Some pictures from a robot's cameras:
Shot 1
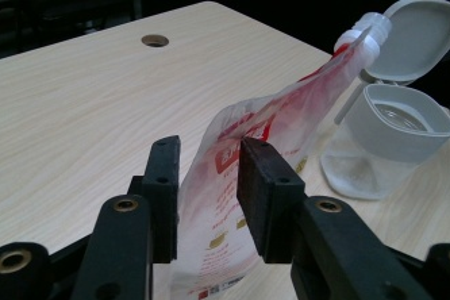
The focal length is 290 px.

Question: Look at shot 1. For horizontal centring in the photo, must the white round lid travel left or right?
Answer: left

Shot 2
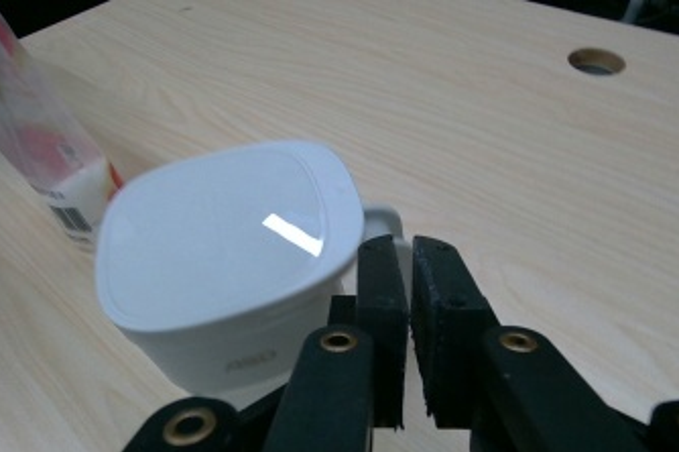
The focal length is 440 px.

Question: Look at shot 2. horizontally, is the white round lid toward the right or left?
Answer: left

